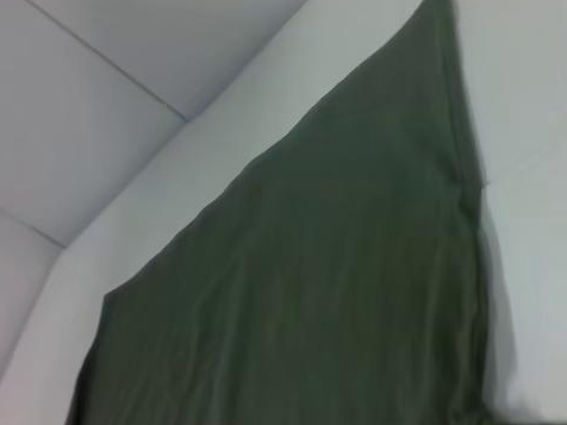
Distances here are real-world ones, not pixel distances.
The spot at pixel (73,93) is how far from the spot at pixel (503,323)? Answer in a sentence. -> The distance is about 0.876 m.
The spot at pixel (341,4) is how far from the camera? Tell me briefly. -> Estimated at 0.831 m.
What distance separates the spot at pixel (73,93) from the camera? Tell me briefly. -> Looks like 1.079 m.
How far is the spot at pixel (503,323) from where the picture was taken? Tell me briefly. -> 0.336 m, roughly.
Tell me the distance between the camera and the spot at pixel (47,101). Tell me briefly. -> Roughly 1.095 m.
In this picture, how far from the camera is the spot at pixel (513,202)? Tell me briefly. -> 0.380 m or so.
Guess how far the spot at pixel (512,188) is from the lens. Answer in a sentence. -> The spot at pixel (512,188) sits about 0.388 m away.
